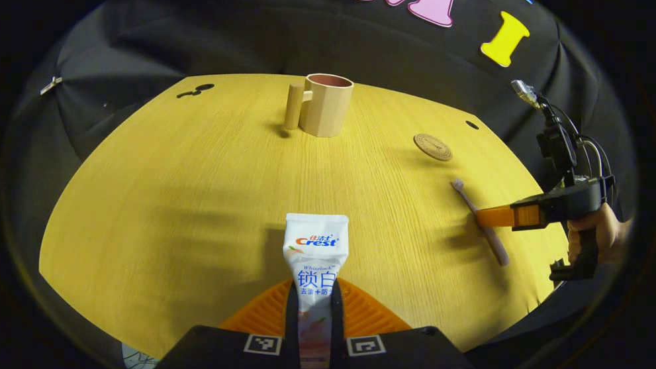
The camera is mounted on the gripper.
1. The desktop at 173,210 is how far from the camera in cm?
19.9
2. Hey, which is nearer the camera, the toothpaste at 314,277 or the cup at 324,105?
toothpaste
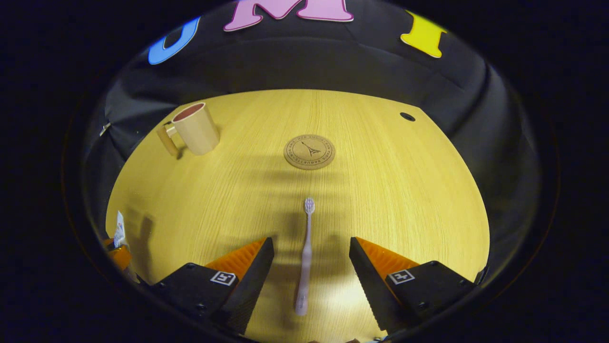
3. The round coaster at 309,152 is how far from the camera in cm?
27.2
4. Hey, which is nearer the camera, the toothbrush at 305,252 or pixel 432,194?
toothbrush at 305,252
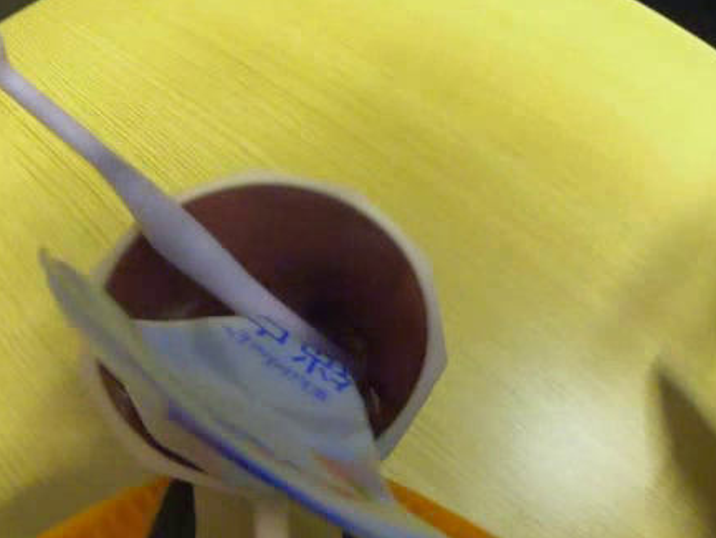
5. Pixel 667,224 is how far from the camera in cm?
24.9
6. Hey, which is nearer the camera, pixel 467,459 or pixel 139,88?
pixel 467,459
